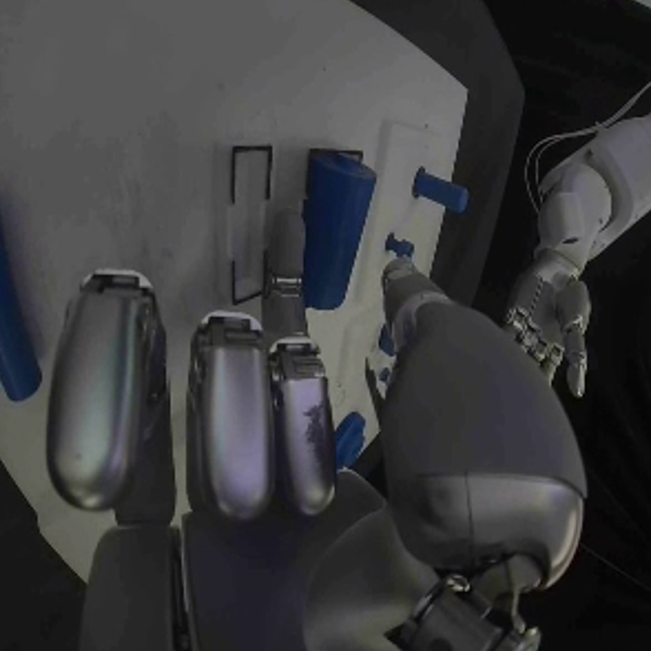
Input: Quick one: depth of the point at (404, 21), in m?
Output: approximately 0.155 m
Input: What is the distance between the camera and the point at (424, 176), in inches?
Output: approximately 8.7 in
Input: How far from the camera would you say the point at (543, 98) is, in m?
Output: approximately 0.873 m
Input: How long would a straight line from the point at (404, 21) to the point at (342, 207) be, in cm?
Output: approximately 13.1 cm
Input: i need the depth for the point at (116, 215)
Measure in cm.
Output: approximately 8.8 cm
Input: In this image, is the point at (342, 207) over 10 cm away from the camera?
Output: yes
